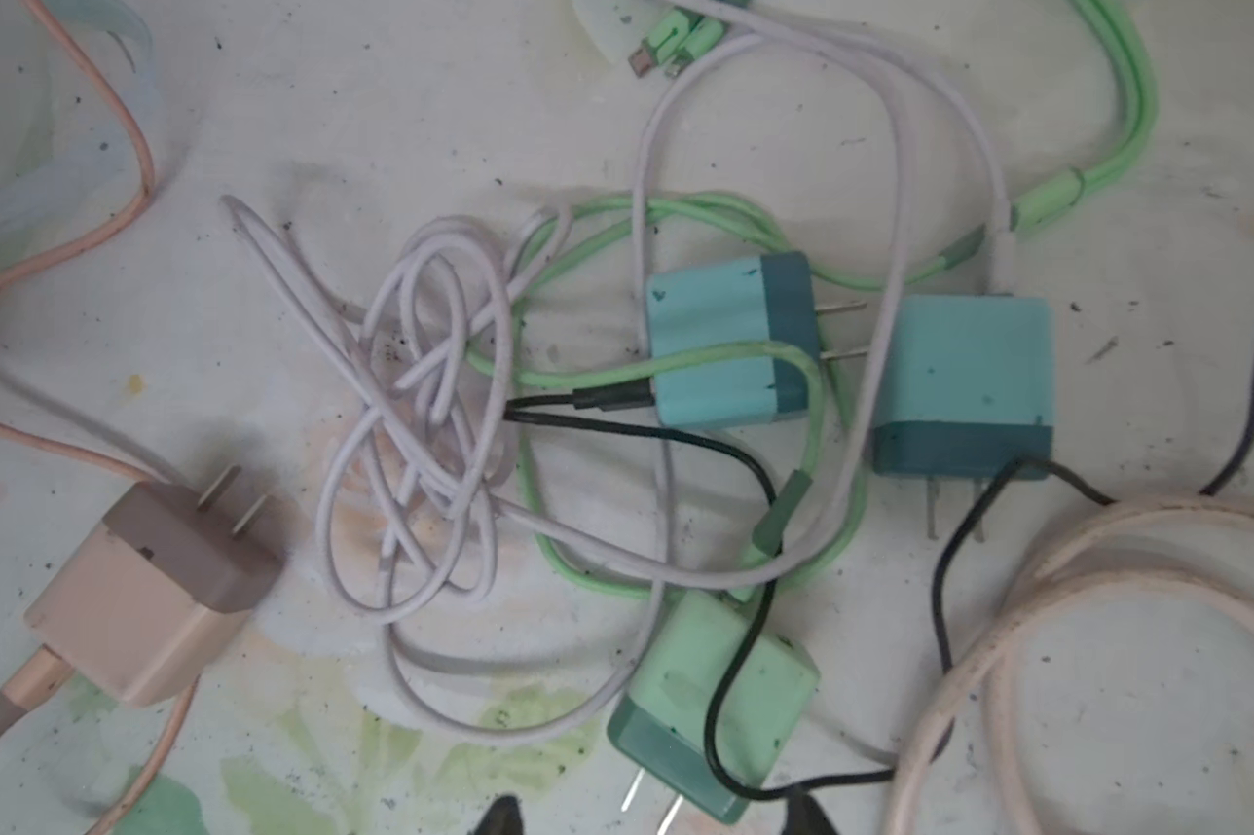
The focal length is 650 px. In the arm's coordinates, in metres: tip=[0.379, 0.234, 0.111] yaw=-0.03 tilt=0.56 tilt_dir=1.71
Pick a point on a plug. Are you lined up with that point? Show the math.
Plug: pixel (166, 575)
Where the gripper would land: (675, 695)
Error right in the picture ≈ -0.139 m
Error up in the picture ≈ 0.029 m
Picture right, in the arm's axes = (cos(yaw), sin(yaw)) = (cos(-0.03), sin(-0.03)) = (1.000, -0.030)
Picture up, in the arm's axes = (-sin(yaw), cos(yaw)) = (0.030, 1.000)
Move = error right × picture right + error up × picture up = -0.139 × (1.000, -0.030) + 0.029 × (0.030, 1.000) = (-0.138, 0.033) m
Target = tip + move = (0.379, 0.234) + (-0.138, 0.033) = (0.241, 0.267) m
Distance to move = √((-0.138)² + 0.033²) = 0.142 m
Lined up (within 0.02 m)? 0.142 ≥ 0.02, so no
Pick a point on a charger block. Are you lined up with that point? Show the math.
Charger block: pixel (965, 396)
Where the gripper would land: (675, 695)
Error right in the picture ≈ 0.076 m
Error up in the picture ≈ 0.070 m
Picture right, in the arm's axes = (cos(yaw), sin(yaw)) = (cos(-0.03), sin(-0.03)) = (1.000, -0.030)
Picture up, in the arm's axes = (-sin(yaw), cos(yaw)) = (0.030, 1.000)
Move = error right × picture right + error up × picture up = 0.076 × (1.000, -0.030) + 0.070 × (0.030, 1.000) = (0.078, 0.068) m
Target = tip + move = (0.379, 0.234) + (0.078, 0.068) = (0.457, 0.302) m
Distance to move = √(0.078² + 0.068²) = 0.103 m
Lined up (within 0.02 m)? 0.103 ≥ 0.02, so no
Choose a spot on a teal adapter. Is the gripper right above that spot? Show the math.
Teal adapter: pixel (738, 299)
Where the gripper would land: (675, 695)
Error right in the picture ≈ 0.018 m
Error up in the picture ≈ 0.097 m
Picture right, in the arm's axes = (cos(yaw), sin(yaw)) = (cos(-0.03), sin(-0.03)) = (1.000, -0.030)
Picture up, in the arm's axes = (-sin(yaw), cos(yaw)) = (0.030, 1.000)
Move = error right × picture right + error up × picture up = 0.018 × (1.000, -0.030) + 0.097 × (0.030, 1.000) = (0.021, 0.096) m
Target = tip + move = (0.379, 0.234) + (0.021, 0.096) = (0.400, 0.330) m
Distance to move = √(0.021² + 0.096²) = 0.098 m
Lined up (within 0.02 m)? 0.098 ≥ 0.02, so no
